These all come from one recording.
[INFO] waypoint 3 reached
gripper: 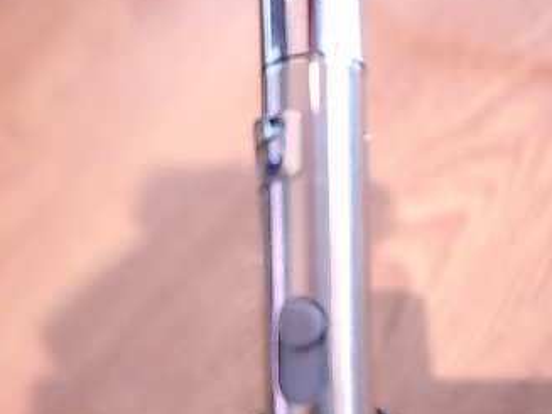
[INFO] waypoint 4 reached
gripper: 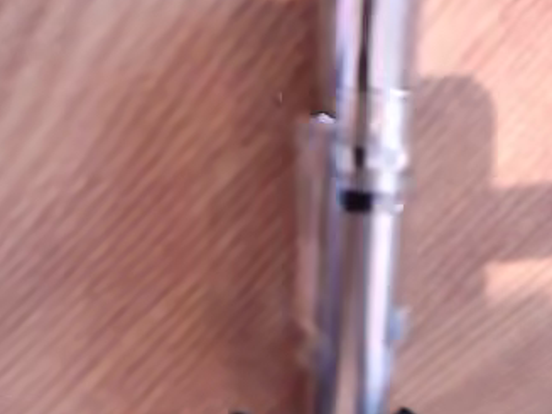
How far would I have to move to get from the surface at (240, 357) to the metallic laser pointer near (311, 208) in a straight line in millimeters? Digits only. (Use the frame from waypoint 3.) 186
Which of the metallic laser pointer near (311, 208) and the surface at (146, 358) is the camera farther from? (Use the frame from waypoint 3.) surface at (146, 358)
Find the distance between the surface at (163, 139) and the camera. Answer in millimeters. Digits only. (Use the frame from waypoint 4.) 132
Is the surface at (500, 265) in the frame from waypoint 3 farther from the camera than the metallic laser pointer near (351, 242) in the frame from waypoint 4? yes
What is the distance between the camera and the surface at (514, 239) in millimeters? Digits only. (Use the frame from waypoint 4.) 141
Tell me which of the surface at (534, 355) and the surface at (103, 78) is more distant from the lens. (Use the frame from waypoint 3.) surface at (103, 78)
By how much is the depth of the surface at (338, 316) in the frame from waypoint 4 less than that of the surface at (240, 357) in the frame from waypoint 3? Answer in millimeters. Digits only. 148
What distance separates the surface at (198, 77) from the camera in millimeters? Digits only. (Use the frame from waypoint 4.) 130
